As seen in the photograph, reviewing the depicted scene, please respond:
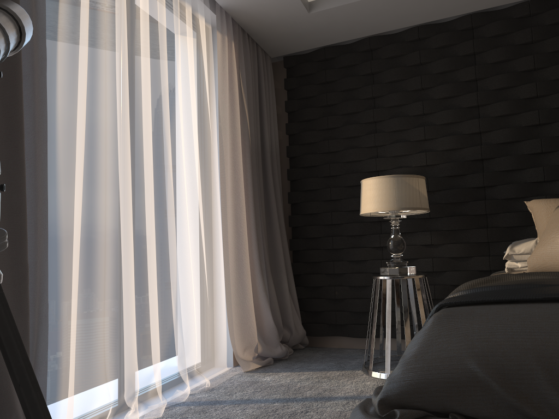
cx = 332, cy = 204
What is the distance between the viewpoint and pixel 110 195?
219 cm

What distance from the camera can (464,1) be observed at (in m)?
3.41

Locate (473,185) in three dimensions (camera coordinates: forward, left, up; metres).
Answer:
(3.48, -1.02, 0.14)

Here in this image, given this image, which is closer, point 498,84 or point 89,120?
point 89,120

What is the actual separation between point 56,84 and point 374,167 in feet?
7.70

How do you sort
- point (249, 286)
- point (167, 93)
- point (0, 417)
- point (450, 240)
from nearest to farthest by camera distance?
point (0, 417), point (167, 93), point (249, 286), point (450, 240)

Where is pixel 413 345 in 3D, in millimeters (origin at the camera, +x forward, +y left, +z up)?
(1479, -250, -434)

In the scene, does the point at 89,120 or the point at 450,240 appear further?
the point at 450,240

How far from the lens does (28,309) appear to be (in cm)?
152

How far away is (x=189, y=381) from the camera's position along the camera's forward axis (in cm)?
280

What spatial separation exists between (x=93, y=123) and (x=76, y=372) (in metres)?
1.07

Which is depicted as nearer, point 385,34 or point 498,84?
point 498,84

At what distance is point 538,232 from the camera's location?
2.78 meters

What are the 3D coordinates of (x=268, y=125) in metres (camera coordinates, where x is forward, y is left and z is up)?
(4.02, 0.54, 0.67)

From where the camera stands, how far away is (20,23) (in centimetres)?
107

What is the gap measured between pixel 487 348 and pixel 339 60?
3115mm

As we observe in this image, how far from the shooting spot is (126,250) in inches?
86.8

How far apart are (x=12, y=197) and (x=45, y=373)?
2.03 ft

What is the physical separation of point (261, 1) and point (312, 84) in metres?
0.92

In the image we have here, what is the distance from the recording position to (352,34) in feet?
12.6

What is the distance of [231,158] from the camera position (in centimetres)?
336

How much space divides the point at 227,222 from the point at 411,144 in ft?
4.94

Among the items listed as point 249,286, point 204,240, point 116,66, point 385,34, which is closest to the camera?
point 116,66
